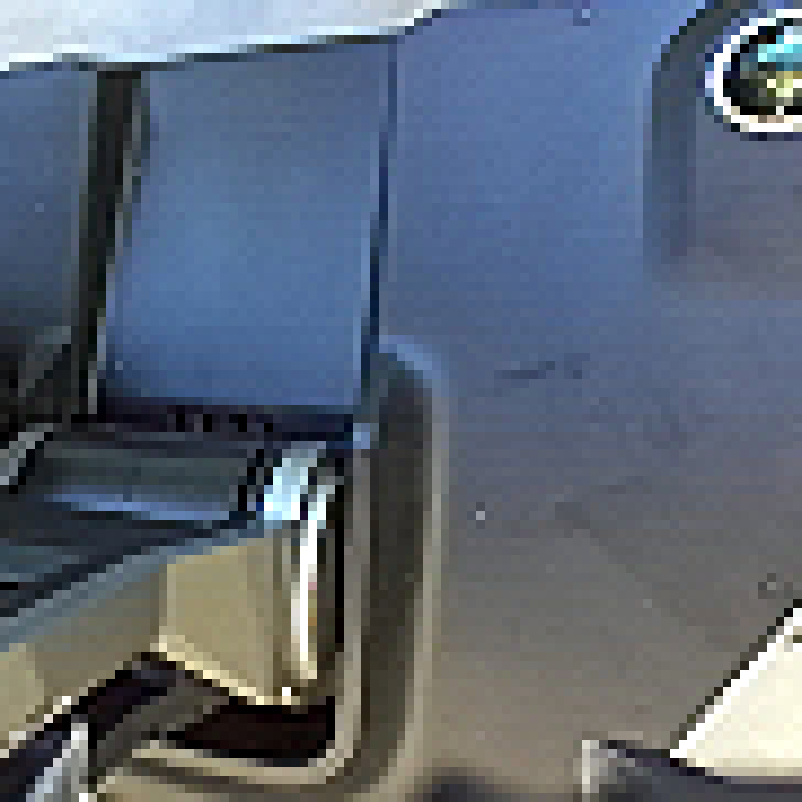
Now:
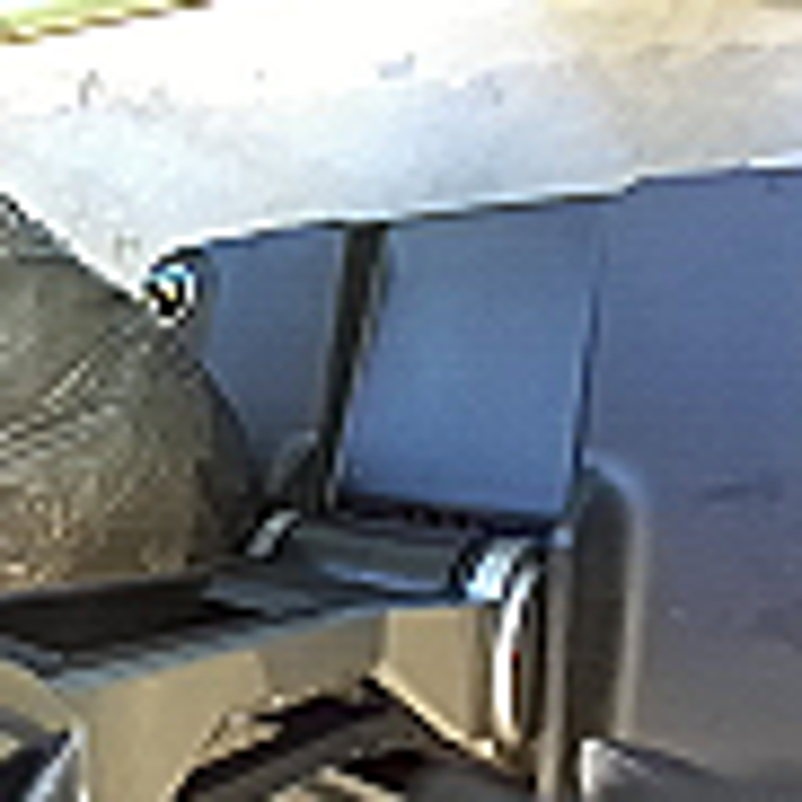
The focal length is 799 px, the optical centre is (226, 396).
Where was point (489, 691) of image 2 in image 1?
[286, 629]
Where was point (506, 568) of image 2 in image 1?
[303, 480]
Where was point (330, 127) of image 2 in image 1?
out of view
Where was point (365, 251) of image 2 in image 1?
[119, 100]
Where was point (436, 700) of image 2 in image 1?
[225, 659]
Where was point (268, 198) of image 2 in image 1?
[5, 52]
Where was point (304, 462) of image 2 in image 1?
[57, 364]
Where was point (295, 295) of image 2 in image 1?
[32, 156]
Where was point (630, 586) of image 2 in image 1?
[429, 485]
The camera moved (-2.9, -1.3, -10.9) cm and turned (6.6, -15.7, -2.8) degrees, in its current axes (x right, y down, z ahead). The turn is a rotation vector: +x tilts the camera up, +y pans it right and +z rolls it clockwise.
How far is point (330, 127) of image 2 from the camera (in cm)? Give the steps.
Same point in image 1: out of view, so can't triangulate
Estimated depth ≈ 94.9 cm
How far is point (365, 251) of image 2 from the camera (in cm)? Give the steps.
Same point in image 1: (119, 100)
Lens distortion: small
Without the rotation = (119, 100) rotated by (-6.6, 15.7, 2.8) degrees = (351, 201)
Shift in y = 201 - 251 = -50 px
Pixels from centre = 201 - 396 = -195 px
Depth = (focal length × move down - pixels from centre × move ahead) / shift = (799 × (-1.3) - (-195) × (-10.9)) / (-50) = (-1038.7 - 2125.5) / (-50) = -3164.2 / (-50) = 63.3 cm
